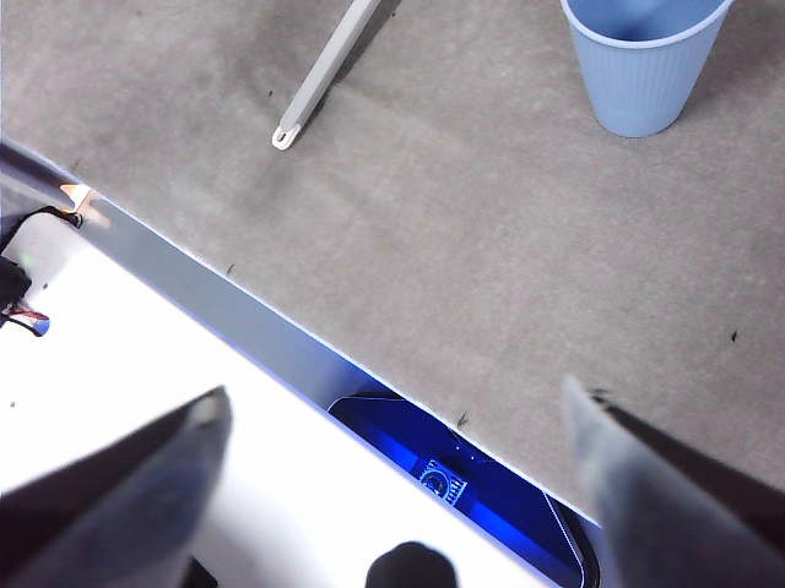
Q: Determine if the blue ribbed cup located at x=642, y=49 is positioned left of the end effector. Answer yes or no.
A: No.
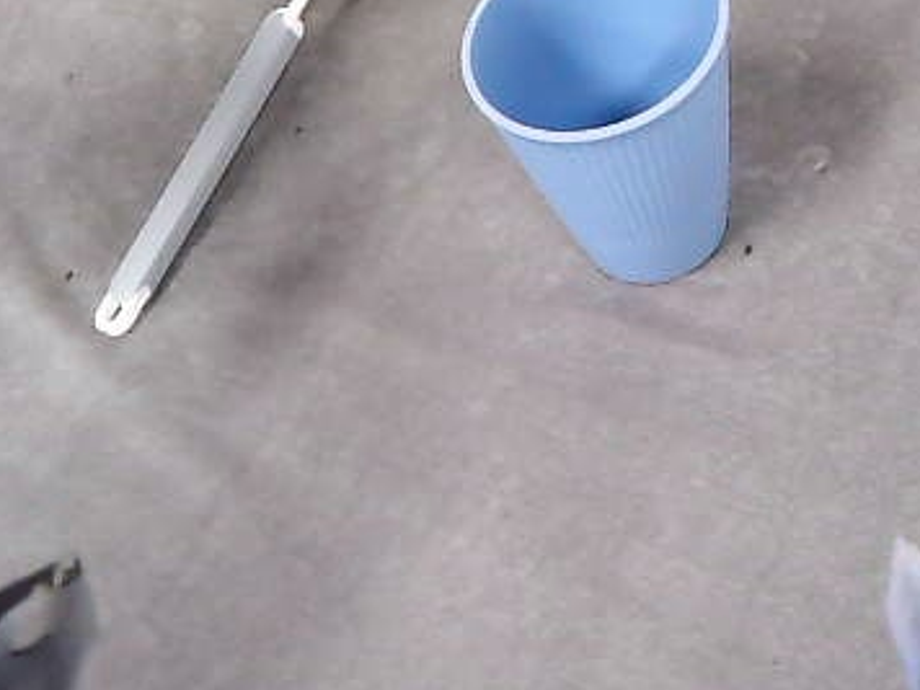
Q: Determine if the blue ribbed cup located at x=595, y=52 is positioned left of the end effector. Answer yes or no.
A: No.
